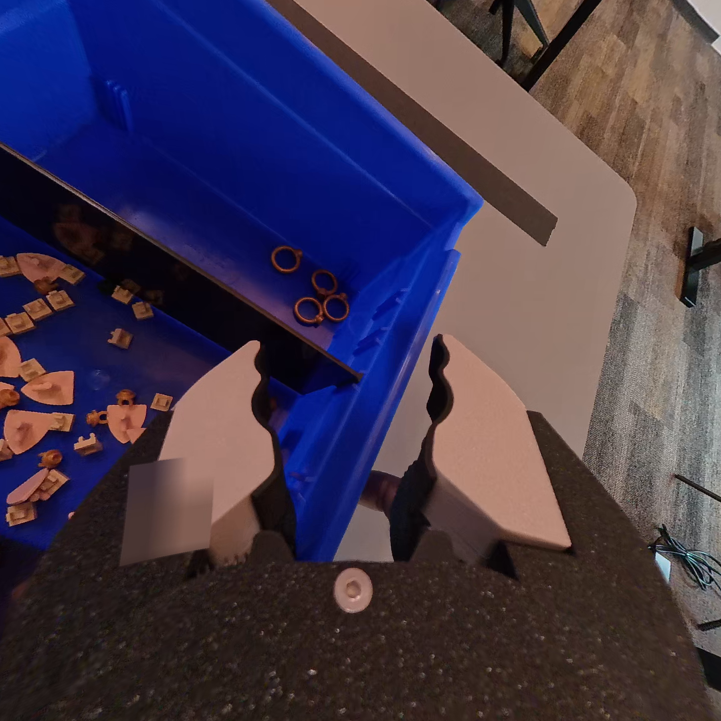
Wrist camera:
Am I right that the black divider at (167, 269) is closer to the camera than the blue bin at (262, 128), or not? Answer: Yes.
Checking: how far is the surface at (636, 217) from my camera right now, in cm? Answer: The surface at (636, 217) has a depth from the camera of 173.6 centimetres.
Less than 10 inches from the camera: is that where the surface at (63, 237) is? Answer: Yes.
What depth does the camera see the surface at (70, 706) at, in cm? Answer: From where the picture was taken, the surface at (70, 706) is about 3.7 centimetres away.
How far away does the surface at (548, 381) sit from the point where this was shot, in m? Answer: Along the camera's viewing axis, the surface at (548, 381) is 0.273 metres out.
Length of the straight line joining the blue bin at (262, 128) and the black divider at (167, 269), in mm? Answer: The Euclidean distance from the blue bin at (262, 128) to the black divider at (167, 269) measures 91 millimetres.
